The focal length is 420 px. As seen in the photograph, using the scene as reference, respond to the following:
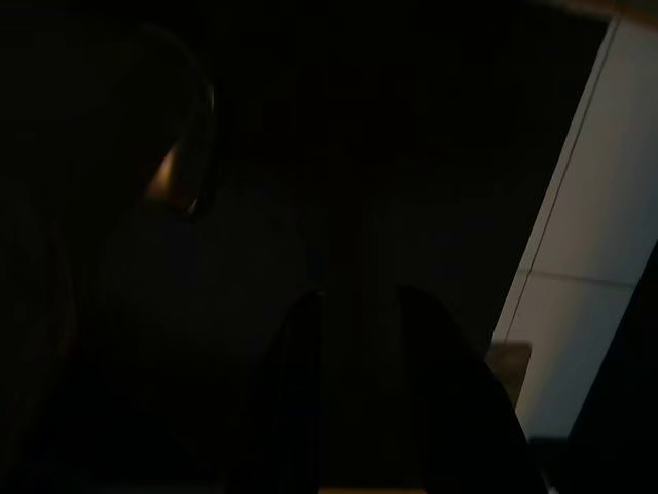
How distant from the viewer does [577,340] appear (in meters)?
0.825

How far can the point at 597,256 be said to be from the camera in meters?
0.786

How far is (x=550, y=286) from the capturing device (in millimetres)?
788

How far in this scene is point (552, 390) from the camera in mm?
840

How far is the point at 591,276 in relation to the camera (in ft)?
2.608

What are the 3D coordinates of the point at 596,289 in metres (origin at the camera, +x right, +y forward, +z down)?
(0.515, 0.810, 0.101)

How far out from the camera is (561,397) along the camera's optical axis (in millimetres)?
847

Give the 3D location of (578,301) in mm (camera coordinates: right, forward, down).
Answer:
(478, 807, 122)

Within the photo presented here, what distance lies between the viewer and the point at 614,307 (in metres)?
0.825

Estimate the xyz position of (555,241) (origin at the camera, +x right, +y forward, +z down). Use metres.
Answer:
(0.407, 0.758, 0.006)

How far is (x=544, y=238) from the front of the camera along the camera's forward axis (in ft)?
2.460

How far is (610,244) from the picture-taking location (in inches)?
30.84
